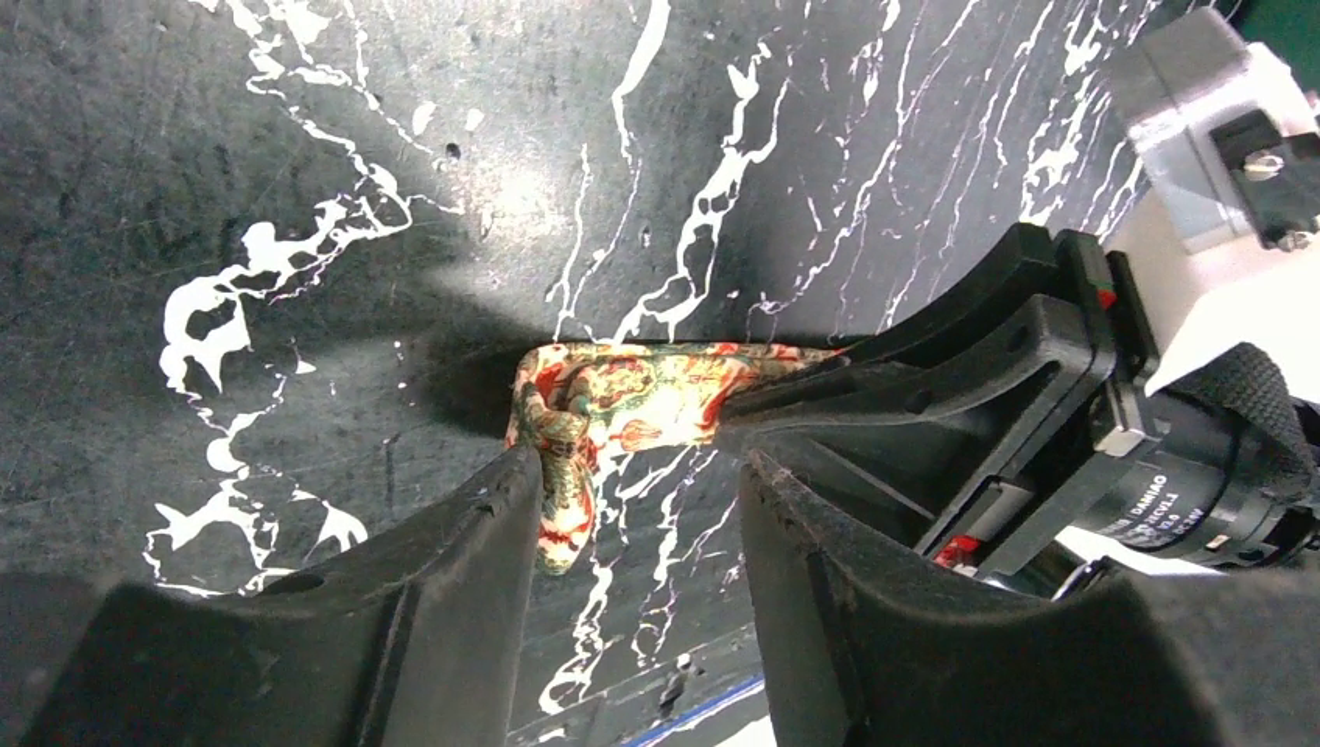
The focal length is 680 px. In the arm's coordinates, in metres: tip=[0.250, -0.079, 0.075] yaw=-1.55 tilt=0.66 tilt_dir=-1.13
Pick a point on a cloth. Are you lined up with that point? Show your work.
Cloth: pixel (612, 400)
Going straight down, the gripper lands at: (512, 337)
Gap right in the image ≈ 0.025 m
Gap up in the image ≈ -0.027 m
Image right, in the arm's axes = (cos(yaw), sin(yaw)) = (cos(-1.55), sin(-1.55)) = (0.021, -1.000)
Image up, in the arm's axes = (-sin(yaw), cos(yaw)) = (1.000, 0.021)
Move = gap right * image right + gap up * image up = 0.025 * (0.021, -1.000) + (-0.027) * (1.000, 0.021) = (-0.026, -0.026) m
Target = tip + move = (0.250, -0.079) + (-0.026, -0.026) = (0.224, -0.105) m
Length of the move = sqrt((-0.026)^2 + (-0.026)^2) = 0.037 m
Lined up (within 0.02 m)? 0.037 >= 0.02, so no
